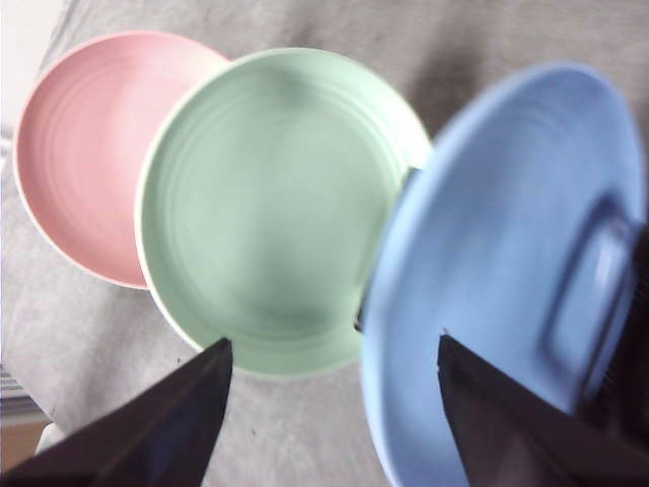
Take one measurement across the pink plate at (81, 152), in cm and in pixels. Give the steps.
Physical size ≈ 17.6 cm
Edge pixels: (64, 254), (144, 32)
Size in the image = √((144 - 64)² + (254 - 32)²) = 236 px
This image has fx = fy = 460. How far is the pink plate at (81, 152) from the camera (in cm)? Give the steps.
Depth = focal length × physical size / size in the image = 460 × 17.6 / 236 = 34.3 cm
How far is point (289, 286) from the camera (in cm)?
30.8
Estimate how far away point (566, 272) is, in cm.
24.7
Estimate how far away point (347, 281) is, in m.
0.319
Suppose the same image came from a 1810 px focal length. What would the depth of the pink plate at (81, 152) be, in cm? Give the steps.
Depth = focal length × physical size / size in the image = 1810 × 17.6 / 236 = 135.0 cm
